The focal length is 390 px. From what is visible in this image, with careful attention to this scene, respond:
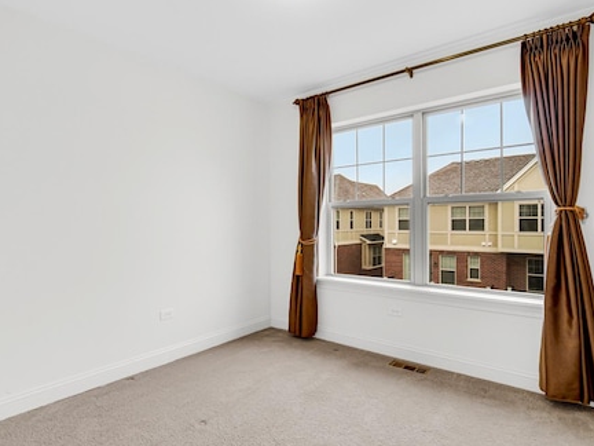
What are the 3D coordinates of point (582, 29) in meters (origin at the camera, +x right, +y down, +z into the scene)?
(1.79, -1.23, 2.57)

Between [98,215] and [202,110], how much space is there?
56.1 inches

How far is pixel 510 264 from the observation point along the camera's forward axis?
10.4ft

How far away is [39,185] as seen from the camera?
2.48 meters

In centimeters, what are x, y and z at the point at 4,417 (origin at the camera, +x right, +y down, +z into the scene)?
(-179, 119, 231)

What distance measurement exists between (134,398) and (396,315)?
2186 mm

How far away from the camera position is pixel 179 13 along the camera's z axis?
2.49m

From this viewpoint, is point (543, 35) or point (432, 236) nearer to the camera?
point (543, 35)

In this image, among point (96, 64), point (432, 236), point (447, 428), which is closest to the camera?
point (447, 428)

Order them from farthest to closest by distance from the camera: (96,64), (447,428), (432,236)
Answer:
(432,236) → (96,64) → (447,428)

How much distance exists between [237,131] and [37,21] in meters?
1.94

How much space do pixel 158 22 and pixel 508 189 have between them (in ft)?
9.37

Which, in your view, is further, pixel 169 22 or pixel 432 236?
pixel 432 236

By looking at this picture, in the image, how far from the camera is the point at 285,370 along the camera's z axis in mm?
3178

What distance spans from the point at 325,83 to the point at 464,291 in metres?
2.26

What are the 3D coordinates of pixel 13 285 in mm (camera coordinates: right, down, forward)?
(-1790, 393, 2365)

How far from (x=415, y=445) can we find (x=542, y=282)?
163 cm

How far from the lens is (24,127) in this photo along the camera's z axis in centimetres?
240

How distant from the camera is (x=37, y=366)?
2487 millimetres

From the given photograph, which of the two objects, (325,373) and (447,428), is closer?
(447,428)

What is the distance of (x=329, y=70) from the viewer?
140 inches

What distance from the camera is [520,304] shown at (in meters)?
2.91

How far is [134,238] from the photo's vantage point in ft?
10.0
